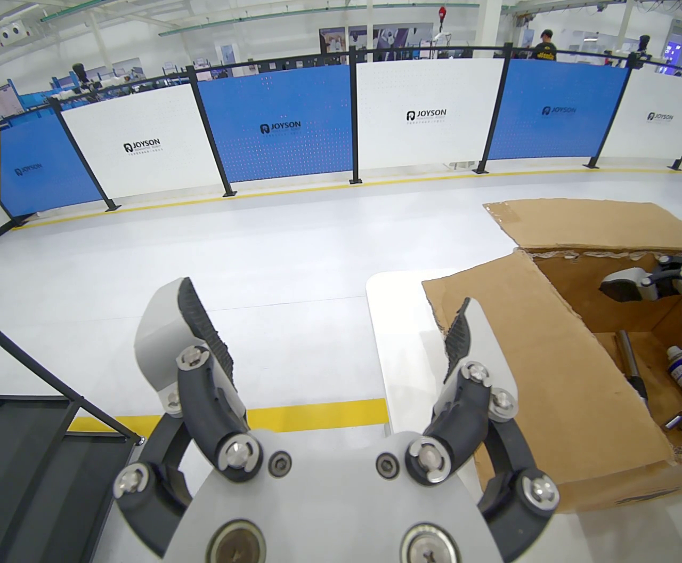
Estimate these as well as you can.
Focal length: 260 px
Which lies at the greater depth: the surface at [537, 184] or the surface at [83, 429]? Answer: The surface at [537, 184]
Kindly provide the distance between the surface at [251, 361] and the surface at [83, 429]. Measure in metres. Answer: 0.74 m
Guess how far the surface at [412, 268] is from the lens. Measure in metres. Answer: 1.56 m
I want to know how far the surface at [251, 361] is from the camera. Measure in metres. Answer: 1.17 m
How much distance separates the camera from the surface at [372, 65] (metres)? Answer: 2.10 m
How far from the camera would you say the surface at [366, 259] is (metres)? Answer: 1.67 m
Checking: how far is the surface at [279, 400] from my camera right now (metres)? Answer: 1.03 m
